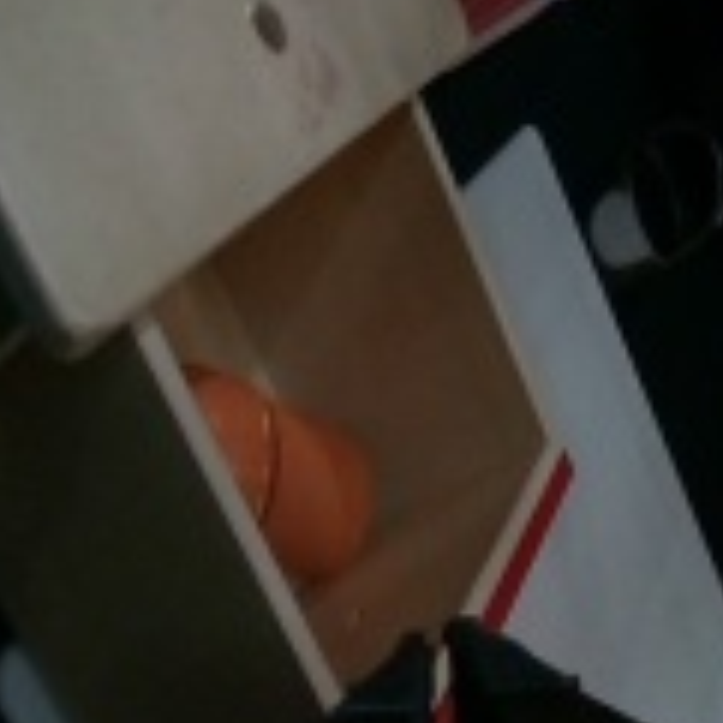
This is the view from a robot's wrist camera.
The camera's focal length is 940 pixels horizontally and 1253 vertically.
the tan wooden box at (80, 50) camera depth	16 centimetres
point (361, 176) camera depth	27 centimetres
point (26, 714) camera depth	23 centimetres
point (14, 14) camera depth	16 centimetres
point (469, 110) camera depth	44 centimetres
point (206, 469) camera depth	18 centimetres
